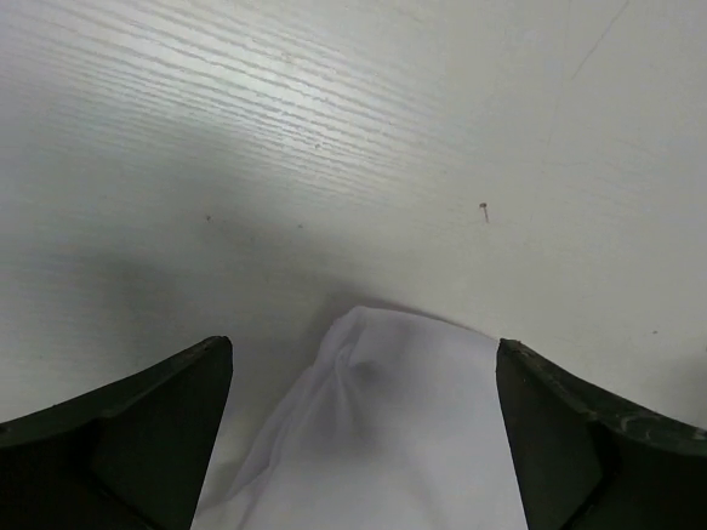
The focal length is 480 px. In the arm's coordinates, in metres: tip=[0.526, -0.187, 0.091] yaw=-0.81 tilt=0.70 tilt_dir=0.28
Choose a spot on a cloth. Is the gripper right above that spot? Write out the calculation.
Cloth: pixel (376, 476)
Spot straight below the gripper: (312, 293)
Error right in the image ≈ 0.031 m
Error up in the image ≈ -0.107 m
Image right, in the arm's axes = (cos(yaw), sin(yaw)) = (cos(-0.81), sin(-0.81)) = (0.689, -0.724)
Image up, in the arm's axes = (-sin(yaw), cos(yaw)) = (0.724, 0.689)
Move = error right · image right + error up · image up = 0.031 · (0.689, -0.724) + (-0.107) · (0.724, 0.689) = (-0.056, -0.096) m
New position = tip + move = (0.526, -0.187) + (-0.056, -0.096) = (0.470, -0.283) m
Length of the move = √((-0.056)² + (-0.096)²) = 0.111 m
Lined up (within 0.02 m)? 0.111 ≥ 0.02, so no
